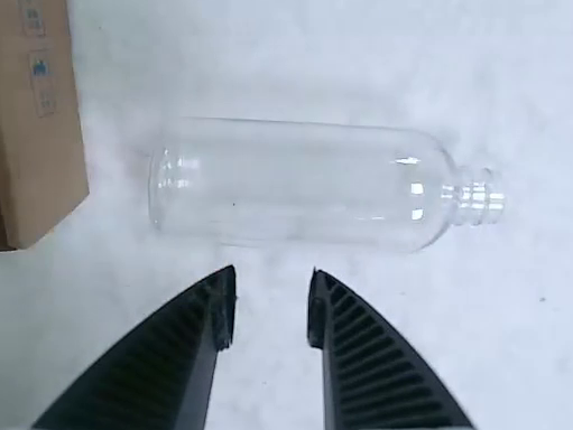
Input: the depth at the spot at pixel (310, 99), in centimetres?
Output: 19.2
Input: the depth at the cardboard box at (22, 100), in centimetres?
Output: 14.7
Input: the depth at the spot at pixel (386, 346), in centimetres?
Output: 10.8
